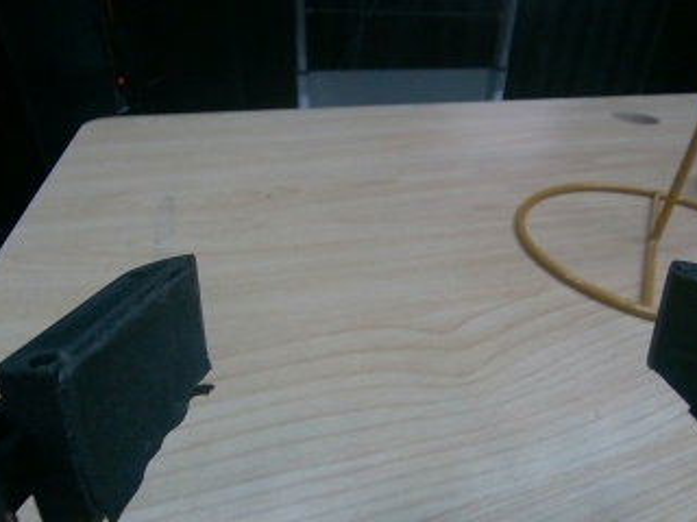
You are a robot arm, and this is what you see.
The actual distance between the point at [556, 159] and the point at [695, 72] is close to 1328 millimeters.
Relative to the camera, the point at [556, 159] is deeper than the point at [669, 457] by 235 millimeters.
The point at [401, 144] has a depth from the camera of 412 millimeters.
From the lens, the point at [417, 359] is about 192 millimeters away.
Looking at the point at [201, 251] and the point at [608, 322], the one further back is the point at [201, 251].
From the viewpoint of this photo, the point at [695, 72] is 1301 millimeters away.
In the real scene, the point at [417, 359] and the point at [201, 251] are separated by 138 millimeters, point to point.
